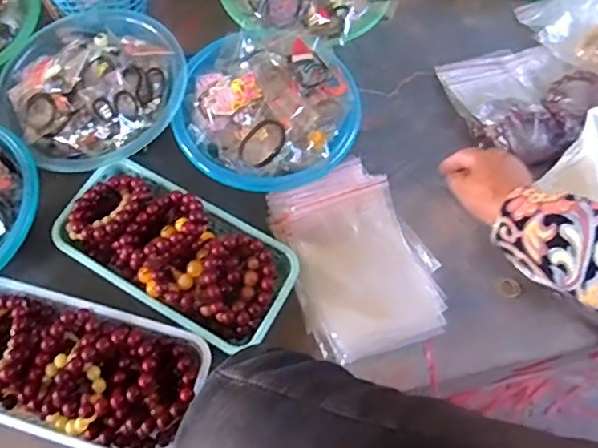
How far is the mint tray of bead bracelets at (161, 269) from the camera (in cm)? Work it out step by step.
Edges: (77, 193), (278, 315)
True span ≈ 26.0 cm
Span in the image = √((278 - 77)² + (315 - 193)²) = 235 px
Focal length ≈ 560 px
Depth = focal length · true span / span in the image = 560 · 26.0 / 235 = 62.0 cm
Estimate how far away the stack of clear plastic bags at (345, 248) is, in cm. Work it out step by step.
Edges: (336, 167), (402, 347)
True span ≈ 21.8 cm
Span in the image = √((402 - 336)² + (347 - 167)²) = 192 px
Depth = focal length · true span / span in the image = 560 · 21.8 / 192 = 63.6 cm
